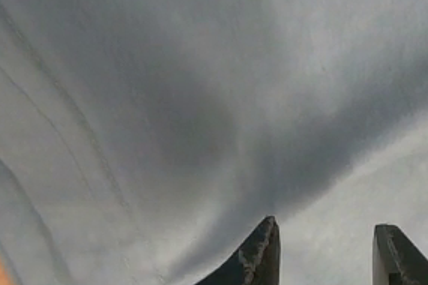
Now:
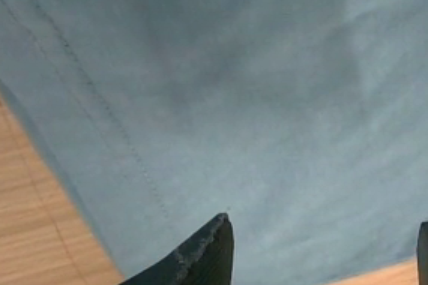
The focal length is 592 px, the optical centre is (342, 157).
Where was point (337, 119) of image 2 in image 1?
out of view
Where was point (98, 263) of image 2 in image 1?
out of view
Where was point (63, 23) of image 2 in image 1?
hidden
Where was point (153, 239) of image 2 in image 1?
out of view
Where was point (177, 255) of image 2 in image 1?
on the gripper
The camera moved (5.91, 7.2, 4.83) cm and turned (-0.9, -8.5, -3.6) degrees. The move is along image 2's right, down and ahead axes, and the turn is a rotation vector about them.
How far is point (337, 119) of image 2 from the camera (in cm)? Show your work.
Same point in image 1: out of view, so can't triangulate
Depth by eye ~ 19.0 cm
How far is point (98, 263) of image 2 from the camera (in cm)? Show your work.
Same point in image 1: out of view, so can't triangulate
Depth by eye ~ 20.8 cm
